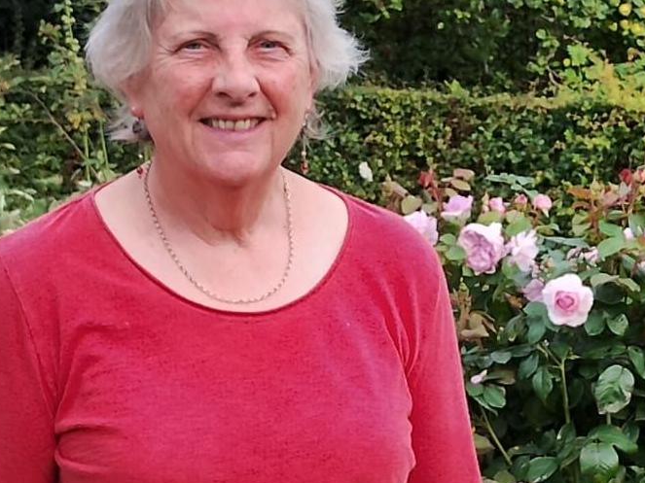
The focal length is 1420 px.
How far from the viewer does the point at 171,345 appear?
5.04 feet

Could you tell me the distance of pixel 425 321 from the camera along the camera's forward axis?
1691 millimetres

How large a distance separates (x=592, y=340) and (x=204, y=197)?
1384 mm

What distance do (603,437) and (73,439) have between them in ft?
4.75

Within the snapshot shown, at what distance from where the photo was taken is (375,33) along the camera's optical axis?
785cm

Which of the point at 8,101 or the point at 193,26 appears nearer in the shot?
the point at 193,26

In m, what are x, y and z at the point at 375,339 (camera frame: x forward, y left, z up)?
(1.63, -0.06, -0.11)

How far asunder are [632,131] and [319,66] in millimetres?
4458

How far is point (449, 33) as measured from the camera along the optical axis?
754 centimetres

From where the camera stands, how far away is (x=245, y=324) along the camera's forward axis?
157 centimetres

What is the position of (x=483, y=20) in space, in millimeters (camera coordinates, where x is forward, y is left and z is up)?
(6950, -796, 1088)

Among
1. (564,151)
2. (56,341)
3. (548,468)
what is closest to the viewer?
(56,341)

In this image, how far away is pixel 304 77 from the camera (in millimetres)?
1596

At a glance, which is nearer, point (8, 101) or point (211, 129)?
point (211, 129)

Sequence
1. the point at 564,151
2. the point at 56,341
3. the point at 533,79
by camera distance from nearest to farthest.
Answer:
1. the point at 56,341
2. the point at 564,151
3. the point at 533,79

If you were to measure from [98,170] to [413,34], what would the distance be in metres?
2.45

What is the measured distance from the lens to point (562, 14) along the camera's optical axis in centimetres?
654

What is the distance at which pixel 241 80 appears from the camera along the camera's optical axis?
4.97 feet

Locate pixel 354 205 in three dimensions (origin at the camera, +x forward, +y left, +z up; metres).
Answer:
(1.75, -0.04, 0.04)

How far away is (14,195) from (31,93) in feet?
6.62

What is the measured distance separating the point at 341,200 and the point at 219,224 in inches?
7.6

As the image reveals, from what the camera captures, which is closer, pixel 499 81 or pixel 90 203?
pixel 90 203

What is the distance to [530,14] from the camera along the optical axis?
7029mm
